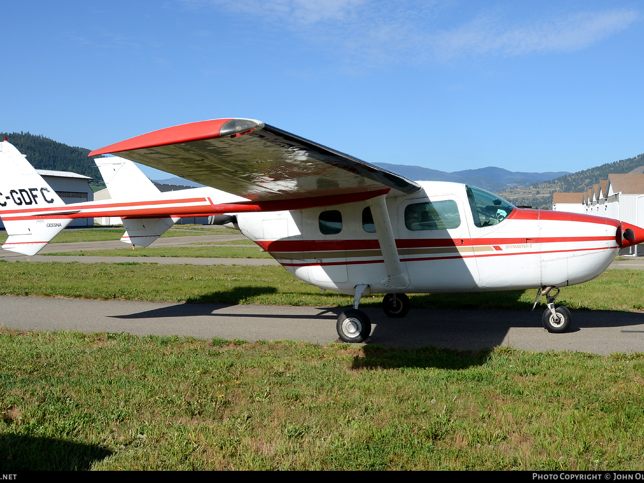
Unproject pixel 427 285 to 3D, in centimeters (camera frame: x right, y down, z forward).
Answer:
(173, 73, 794)

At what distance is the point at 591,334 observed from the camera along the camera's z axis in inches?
297

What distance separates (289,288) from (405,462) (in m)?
9.17

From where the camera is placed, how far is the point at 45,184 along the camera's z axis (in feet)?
33.0

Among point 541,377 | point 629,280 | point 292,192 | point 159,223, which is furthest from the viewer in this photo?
point 629,280

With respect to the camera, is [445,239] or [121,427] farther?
[445,239]

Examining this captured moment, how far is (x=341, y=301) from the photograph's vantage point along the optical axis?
1087 cm

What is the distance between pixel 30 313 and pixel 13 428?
20.6 ft

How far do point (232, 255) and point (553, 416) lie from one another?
20.0 m

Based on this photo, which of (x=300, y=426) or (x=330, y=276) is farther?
(x=330, y=276)

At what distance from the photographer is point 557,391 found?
4.80 metres

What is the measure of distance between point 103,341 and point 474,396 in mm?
5360

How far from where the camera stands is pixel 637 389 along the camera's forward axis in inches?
189

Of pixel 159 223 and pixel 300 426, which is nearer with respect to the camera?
pixel 300 426

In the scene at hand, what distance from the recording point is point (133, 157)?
4.38m

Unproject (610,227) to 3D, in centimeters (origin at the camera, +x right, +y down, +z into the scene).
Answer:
(444, -22, 746)

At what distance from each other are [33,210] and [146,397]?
23.1 feet

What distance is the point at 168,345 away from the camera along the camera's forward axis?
6894 mm

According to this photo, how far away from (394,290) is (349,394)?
3.47 metres

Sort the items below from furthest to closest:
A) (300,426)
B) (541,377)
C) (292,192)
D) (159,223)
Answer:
(159,223), (292,192), (541,377), (300,426)

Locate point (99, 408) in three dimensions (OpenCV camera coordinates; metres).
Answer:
(-2.07, 1.56, 4.42)

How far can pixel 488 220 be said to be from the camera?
7692mm

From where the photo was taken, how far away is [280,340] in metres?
7.32
